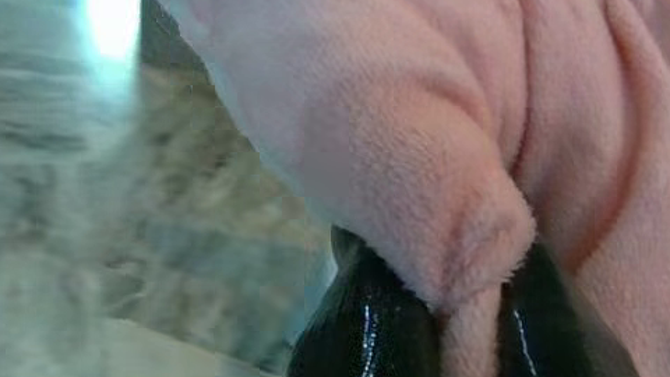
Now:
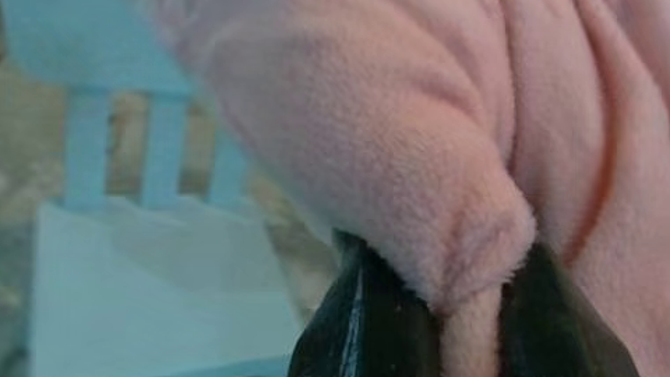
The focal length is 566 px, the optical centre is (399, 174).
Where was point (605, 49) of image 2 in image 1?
moved
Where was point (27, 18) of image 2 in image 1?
hidden
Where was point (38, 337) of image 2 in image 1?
hidden
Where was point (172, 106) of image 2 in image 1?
hidden
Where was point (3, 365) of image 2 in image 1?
[270, 350]
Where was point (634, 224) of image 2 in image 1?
moved
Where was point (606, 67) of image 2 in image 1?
moved
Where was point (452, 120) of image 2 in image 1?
moved
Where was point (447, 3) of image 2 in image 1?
moved
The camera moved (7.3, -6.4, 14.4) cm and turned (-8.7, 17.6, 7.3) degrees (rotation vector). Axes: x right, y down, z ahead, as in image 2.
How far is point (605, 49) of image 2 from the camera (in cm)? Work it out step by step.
Same point in image 1: it moved, so can't triangulate
Depth by eye ~ 11.4 cm
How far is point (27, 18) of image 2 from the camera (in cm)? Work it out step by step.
Same point in image 1: hidden, so can't triangulate
Depth by eye ~ 58.6 cm
